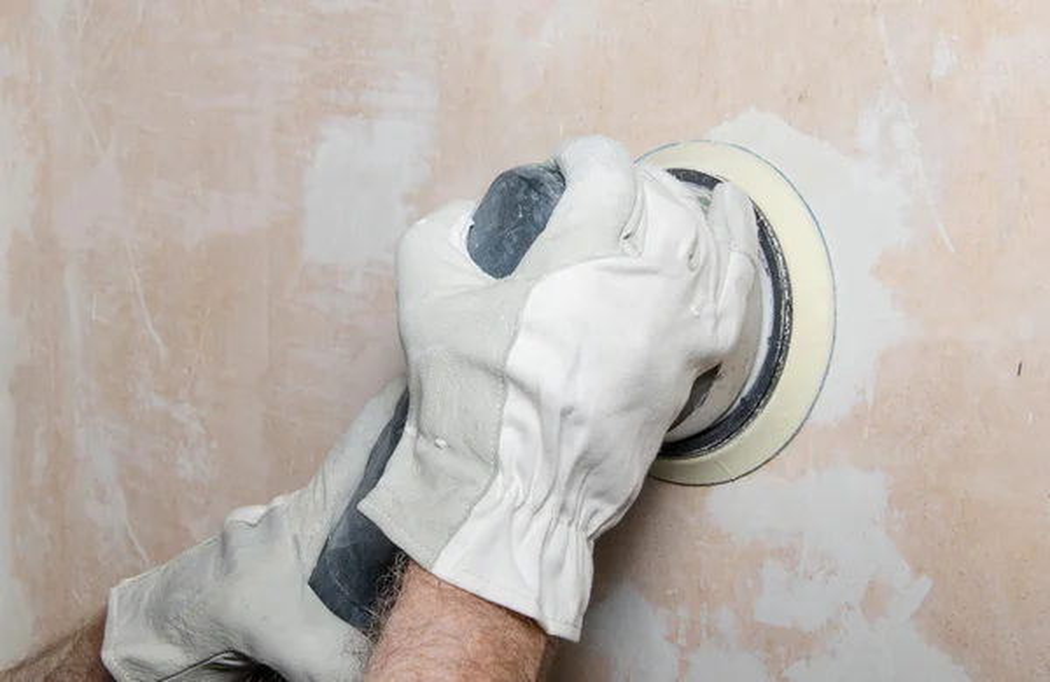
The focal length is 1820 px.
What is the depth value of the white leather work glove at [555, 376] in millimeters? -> 693 mm.
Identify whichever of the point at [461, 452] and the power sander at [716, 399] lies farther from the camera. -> The power sander at [716, 399].
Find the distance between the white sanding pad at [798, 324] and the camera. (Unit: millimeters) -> 821 mm.
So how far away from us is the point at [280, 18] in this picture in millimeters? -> 1007 mm.
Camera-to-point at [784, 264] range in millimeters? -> 822 mm.
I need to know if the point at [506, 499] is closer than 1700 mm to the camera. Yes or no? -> Yes.
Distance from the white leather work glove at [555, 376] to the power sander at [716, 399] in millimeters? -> 143 mm.
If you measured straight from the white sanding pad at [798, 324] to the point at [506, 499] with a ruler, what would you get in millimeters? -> 193 mm.
